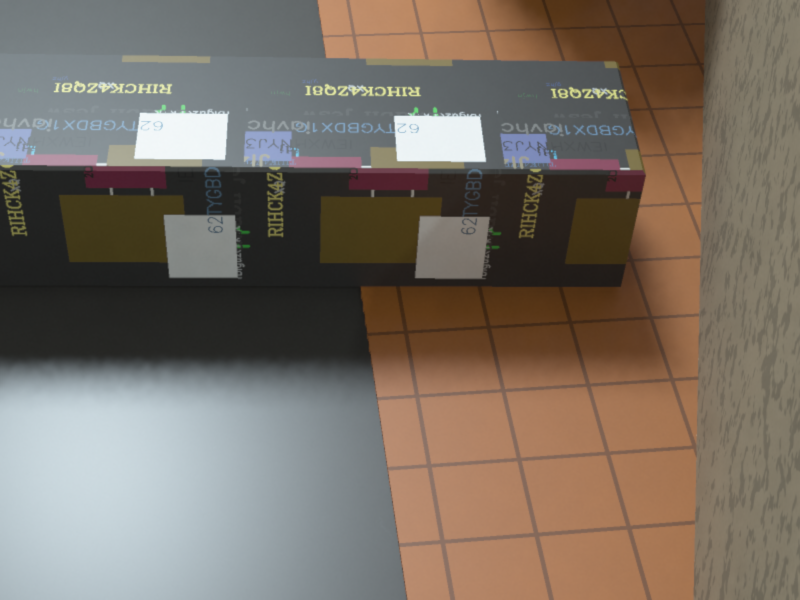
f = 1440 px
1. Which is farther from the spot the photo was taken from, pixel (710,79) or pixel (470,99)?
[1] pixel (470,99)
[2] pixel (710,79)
[2] pixel (710,79)
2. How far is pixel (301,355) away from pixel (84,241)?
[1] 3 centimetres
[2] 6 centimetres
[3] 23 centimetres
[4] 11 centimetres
[2] 6 centimetres
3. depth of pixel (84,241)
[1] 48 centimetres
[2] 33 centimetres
[2] 33 centimetres
